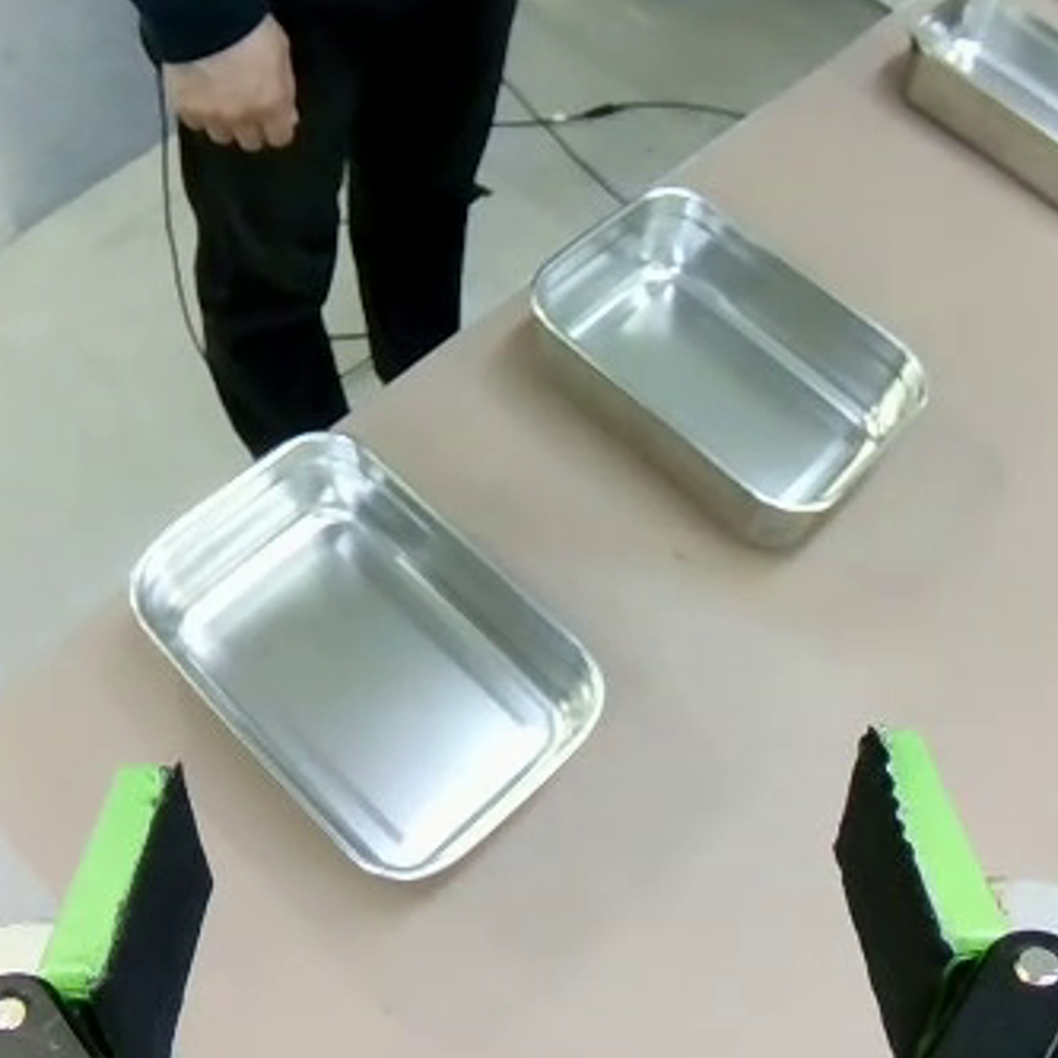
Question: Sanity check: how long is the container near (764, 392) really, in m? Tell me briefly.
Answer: Based on the photo, the length of the container near (764, 392) is estimated at 0.188 m.

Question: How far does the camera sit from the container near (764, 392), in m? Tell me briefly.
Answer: From the lens, the container near (764, 392) is about 0.593 m away.

